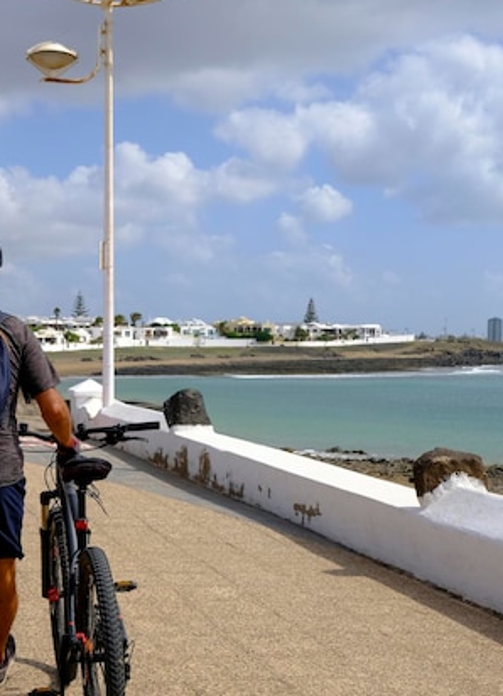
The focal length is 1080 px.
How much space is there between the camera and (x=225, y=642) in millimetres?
5440

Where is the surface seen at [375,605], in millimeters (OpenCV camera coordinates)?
(747, 1551, 6447)

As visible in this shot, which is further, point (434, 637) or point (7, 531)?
point (434, 637)

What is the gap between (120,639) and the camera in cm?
349

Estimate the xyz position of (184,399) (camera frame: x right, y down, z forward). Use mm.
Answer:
(-819, 634, 13225)

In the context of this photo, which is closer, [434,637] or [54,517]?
[54,517]

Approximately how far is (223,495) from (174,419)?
228 cm

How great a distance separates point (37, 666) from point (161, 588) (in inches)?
70.3

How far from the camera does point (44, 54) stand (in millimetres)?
15106

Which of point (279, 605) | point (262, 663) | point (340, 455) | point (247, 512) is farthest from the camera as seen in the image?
point (340, 455)

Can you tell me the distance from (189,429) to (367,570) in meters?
5.77

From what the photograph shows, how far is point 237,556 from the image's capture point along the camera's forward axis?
7832 mm

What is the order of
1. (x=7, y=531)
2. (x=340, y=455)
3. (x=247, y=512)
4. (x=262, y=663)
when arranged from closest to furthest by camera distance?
(x=7, y=531), (x=262, y=663), (x=247, y=512), (x=340, y=455)

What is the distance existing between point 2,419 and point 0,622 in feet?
3.22

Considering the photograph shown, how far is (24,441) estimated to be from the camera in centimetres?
1619

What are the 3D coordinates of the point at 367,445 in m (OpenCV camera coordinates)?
(4.01, 3.37, 37.38)

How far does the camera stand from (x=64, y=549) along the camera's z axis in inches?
162

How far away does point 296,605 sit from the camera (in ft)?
20.8

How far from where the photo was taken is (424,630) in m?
5.89

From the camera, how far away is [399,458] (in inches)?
1177

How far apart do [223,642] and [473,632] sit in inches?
57.0

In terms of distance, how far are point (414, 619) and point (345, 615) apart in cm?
40
